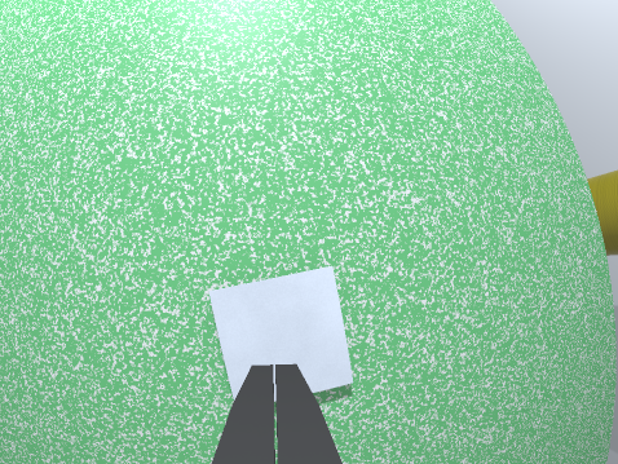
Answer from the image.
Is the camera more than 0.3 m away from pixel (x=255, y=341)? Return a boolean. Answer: false
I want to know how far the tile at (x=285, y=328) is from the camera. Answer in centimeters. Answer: 13.3 cm
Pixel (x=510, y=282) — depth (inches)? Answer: 6.3 in
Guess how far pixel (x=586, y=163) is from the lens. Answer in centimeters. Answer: 36.9 cm
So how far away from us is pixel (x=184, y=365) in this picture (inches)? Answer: 5.1 in
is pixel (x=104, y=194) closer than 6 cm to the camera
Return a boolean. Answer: false
